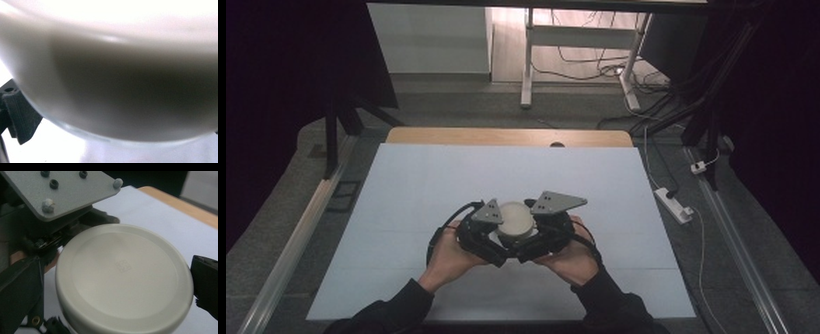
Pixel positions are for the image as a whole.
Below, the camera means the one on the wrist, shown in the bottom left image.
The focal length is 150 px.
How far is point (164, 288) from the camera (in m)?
0.07
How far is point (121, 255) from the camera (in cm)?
8.5
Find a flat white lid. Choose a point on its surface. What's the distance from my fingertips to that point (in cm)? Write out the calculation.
Where the fingertips would meet: pixel (112, 260), depth ≈ 11.2 cm
Flat white lid: pixel (123, 275), depth ≈ 7.7 cm
Ahead = object depth − fingertip depth = 7.7 − 11.2 = -3.5 cm
Right of the fingertips ≈ 0.3 cm
Down from the fingertips ≈ 0.6 cm
Straight-line distance = √(ahead² + right² + down²) = √((-3.5)² + 0.3² + 0.6²) = 3.6 cm
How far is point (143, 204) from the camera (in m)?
0.47
